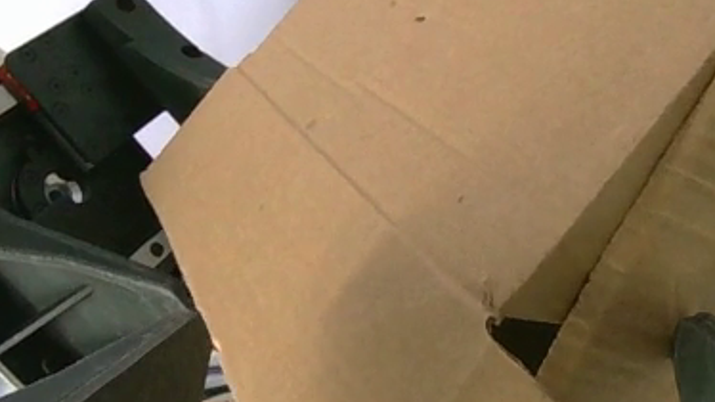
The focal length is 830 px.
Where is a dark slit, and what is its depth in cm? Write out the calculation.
Pixel: (520, 335)
Opposite edges: (490, 322), (547, 350)
Span in the image = √((547 - 490)² + (350 - 322)²) = 64 px
True span ≈ 1.1 cm
Distance = focal length · true span / span in the image = 830 · 1.1 / 64 = 14.3 cm
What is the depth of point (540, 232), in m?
0.134
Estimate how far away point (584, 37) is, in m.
0.153
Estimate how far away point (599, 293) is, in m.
0.134
